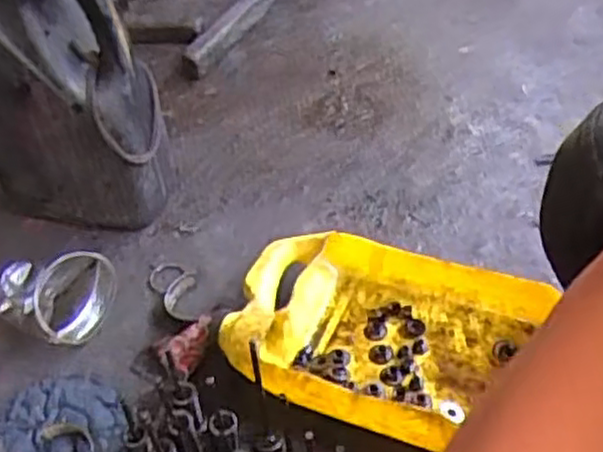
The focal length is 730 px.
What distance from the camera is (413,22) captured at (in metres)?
1.176

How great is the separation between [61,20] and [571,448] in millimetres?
631

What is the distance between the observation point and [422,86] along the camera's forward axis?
3.378 ft

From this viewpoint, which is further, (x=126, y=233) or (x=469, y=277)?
(x=126, y=233)

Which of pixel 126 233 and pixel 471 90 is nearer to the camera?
pixel 126 233

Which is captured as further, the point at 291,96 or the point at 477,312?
the point at 291,96

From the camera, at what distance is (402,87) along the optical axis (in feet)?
3.415

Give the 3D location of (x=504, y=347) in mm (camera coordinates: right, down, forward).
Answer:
(191, 114, 693)

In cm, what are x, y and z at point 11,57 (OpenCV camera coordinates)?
(-29.4, -17.1, 72.0)

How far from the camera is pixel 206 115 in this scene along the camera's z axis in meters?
1.011

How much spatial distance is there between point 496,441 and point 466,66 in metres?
0.864

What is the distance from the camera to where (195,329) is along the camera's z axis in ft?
2.374

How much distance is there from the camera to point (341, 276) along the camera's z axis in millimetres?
769

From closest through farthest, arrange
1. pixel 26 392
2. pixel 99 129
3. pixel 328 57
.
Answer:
pixel 26 392 → pixel 99 129 → pixel 328 57

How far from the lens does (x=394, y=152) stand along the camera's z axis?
3.099 feet

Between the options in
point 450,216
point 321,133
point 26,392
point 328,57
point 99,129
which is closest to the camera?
point 26,392

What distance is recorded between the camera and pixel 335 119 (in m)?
1.007

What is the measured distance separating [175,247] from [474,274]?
0.338 meters

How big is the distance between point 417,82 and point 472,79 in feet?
0.254

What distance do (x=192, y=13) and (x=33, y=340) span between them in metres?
0.671

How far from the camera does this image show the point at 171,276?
32.11 inches

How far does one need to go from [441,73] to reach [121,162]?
19.63 inches

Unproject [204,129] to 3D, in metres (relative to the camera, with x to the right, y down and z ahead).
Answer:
(-0.133, -0.133, 0.987)
